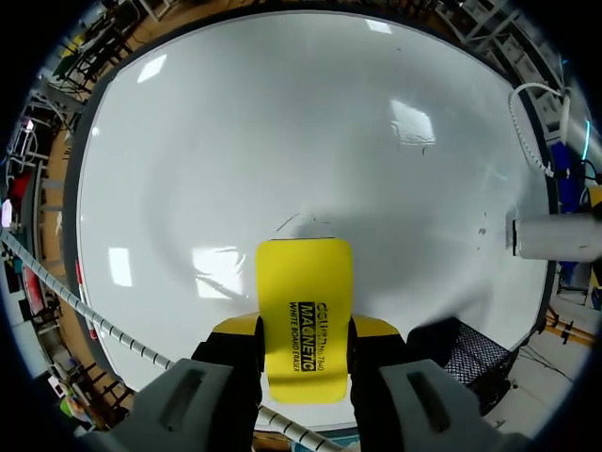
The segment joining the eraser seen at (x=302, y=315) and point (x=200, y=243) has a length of 4 inches.
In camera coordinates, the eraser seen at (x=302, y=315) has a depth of 4 inches.
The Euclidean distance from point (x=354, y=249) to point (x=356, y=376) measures 4 inches.
